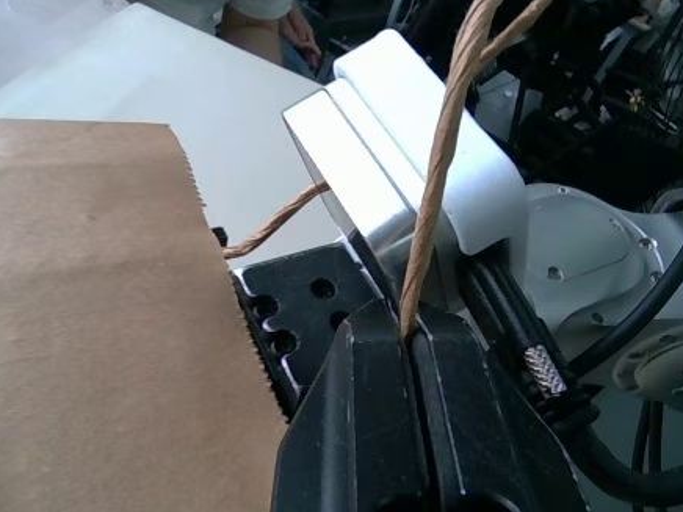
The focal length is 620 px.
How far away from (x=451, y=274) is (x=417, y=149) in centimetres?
2.6

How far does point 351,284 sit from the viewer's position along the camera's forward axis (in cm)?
13.4

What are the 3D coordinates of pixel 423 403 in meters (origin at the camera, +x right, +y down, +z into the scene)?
(0.009, 0.016, 0.068)

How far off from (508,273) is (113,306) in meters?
0.08

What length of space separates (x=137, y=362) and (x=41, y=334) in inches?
0.69

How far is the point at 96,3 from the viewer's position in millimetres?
541

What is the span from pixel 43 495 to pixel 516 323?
8.2cm

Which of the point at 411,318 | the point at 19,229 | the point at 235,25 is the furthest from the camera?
the point at 235,25

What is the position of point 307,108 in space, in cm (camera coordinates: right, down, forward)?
(-0.7, -2.9, 12.6)

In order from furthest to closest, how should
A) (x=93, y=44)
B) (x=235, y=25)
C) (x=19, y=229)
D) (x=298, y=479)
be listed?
(x=235, y=25) > (x=93, y=44) > (x=19, y=229) > (x=298, y=479)

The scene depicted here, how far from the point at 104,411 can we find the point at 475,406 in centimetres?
6.7

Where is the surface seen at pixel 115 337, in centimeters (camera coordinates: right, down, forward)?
(-4.2, 1.5, 11.6)

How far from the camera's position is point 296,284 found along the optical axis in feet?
0.43

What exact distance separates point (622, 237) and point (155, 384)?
0.495 feet

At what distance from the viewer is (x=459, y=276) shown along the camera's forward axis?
4.66 inches

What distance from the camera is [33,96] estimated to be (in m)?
0.40

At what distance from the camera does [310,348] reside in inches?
4.75

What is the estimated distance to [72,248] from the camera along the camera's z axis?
128 millimetres

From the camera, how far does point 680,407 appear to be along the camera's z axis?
0.22 meters

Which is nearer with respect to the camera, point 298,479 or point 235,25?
point 298,479

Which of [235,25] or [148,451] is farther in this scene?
[235,25]

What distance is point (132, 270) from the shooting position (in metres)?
0.13
